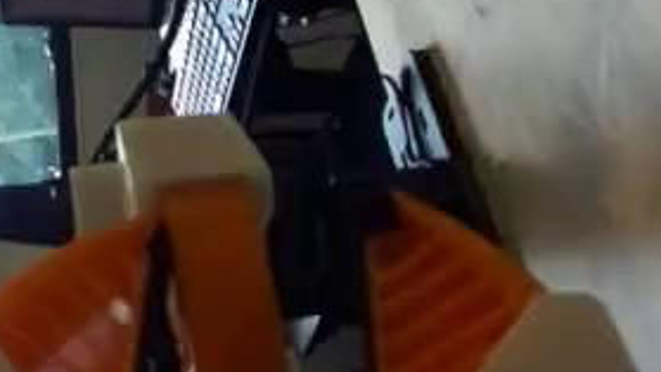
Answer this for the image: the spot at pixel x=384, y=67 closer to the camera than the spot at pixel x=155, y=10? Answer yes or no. Yes.
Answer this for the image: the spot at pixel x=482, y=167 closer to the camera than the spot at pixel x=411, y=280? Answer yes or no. No.
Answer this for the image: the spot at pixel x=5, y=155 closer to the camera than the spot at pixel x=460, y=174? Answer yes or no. No.
